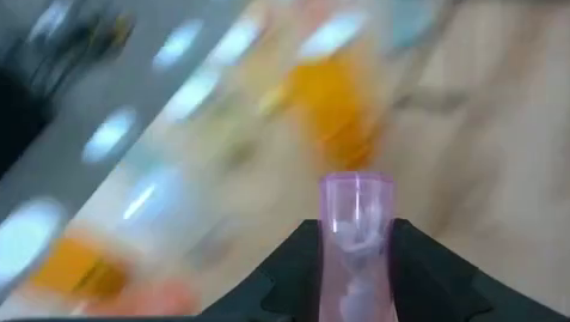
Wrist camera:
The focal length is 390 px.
Given 14 centimeters, is the pink bottle at (x=351, y=232) nearer the camera than that?
yes
From where this photo was taken, how far away is point (x=86, y=250)? I need it in cm.
22.7 centimeters
Which one is more in the foreground, point (x=138, y=259) or point (x=433, y=267)?
point (x=433, y=267)
Is point (x=471, y=68) nearer the camera than point (x=551, y=291) is?
no
